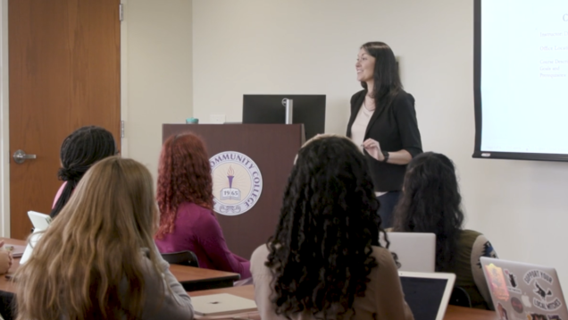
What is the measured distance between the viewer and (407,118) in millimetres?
4969

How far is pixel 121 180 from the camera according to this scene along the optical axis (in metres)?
2.36

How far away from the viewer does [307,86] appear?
625cm

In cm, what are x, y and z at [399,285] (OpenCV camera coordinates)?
(29, 31, 208)

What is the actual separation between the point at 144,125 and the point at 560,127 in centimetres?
355

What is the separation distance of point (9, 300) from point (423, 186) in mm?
1604

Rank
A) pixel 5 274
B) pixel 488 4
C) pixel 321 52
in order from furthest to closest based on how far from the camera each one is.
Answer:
pixel 321 52, pixel 488 4, pixel 5 274

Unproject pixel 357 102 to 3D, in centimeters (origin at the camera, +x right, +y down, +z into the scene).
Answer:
(48, -37, 535)

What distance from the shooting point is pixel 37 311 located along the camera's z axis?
232 centimetres

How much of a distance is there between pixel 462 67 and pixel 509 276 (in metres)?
3.23

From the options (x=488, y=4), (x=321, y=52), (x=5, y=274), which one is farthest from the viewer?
(x=321, y=52)

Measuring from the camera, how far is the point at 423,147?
5594mm

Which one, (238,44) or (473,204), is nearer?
(473,204)

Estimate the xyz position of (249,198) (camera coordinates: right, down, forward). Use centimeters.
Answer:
(-22, 24, 523)

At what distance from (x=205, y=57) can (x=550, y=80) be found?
10.5ft

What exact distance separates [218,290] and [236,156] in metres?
2.30

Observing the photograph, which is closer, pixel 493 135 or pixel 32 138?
pixel 493 135

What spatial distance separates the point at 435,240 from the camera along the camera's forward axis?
2772mm

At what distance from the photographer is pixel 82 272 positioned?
7.39 feet

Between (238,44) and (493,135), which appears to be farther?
(238,44)

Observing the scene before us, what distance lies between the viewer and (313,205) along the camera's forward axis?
208 cm

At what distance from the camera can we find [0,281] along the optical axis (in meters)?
3.23

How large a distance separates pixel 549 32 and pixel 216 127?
6.92 feet
